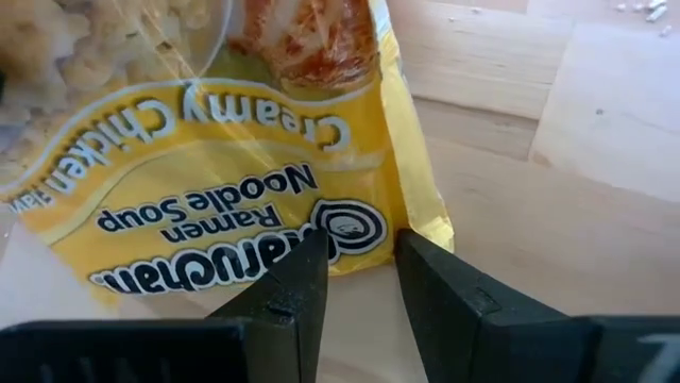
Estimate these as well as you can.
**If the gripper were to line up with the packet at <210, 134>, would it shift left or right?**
left

